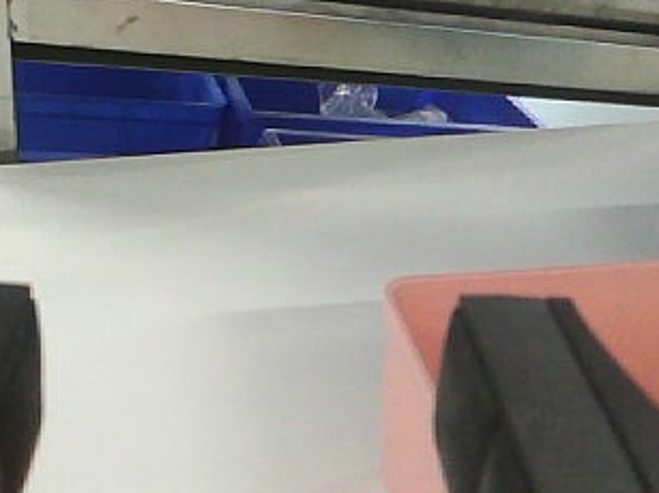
[request] Estimate how far from the lens the surface at (490, 16) is.
[reply] about 81.1 centimetres
[request] Which is the closer of the two, the surface at (436, 346) or the surface at (312, 303)?
[reply] the surface at (436, 346)
[request] How far back from the lens is the surface at (295, 397)?
[reply] about 54.2 centimetres
[request] I want to know how far the surface at (423, 3) is from the camera.
[reply] about 78.5 centimetres
[request] camera to the surface at (198, 206) distance pls
[reply] about 69.8 centimetres
[request] In the actual world, the surface at (490, 16) is how far from the surface at (423, 3)?
[reply] about 5.8 centimetres
